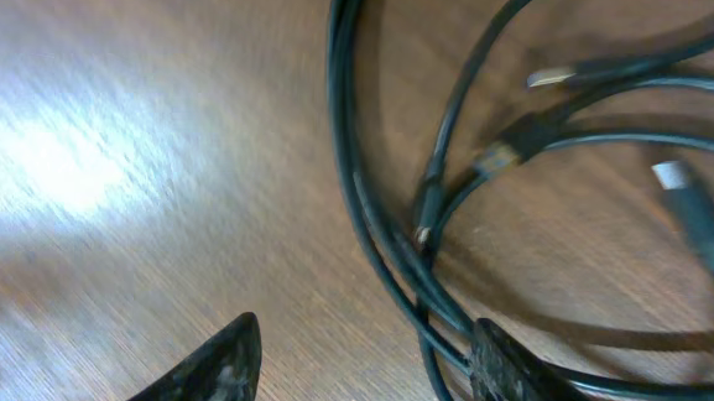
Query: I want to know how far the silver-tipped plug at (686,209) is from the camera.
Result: about 14.5 centimetres
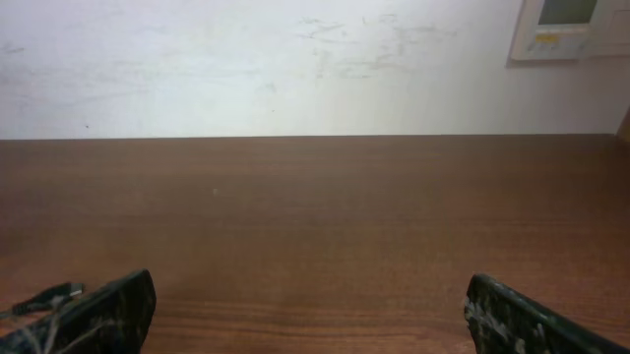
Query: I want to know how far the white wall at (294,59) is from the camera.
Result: about 55.7 centimetres
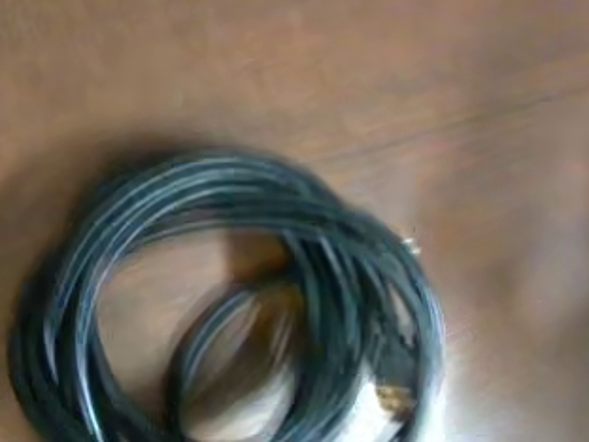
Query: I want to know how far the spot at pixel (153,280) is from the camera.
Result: about 20.8 centimetres
